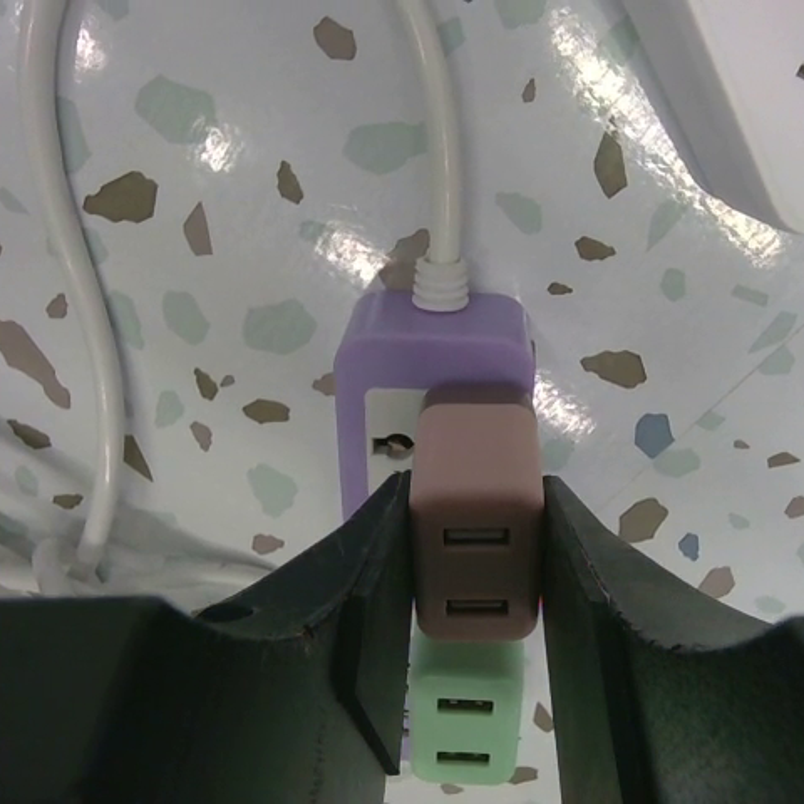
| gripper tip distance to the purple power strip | 3.9 cm. |
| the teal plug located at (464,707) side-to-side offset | Left by 0.3 cm. |
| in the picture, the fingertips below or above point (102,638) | Above. |
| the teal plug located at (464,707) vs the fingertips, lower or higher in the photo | Lower. |
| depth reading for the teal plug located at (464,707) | 14.9 cm. |
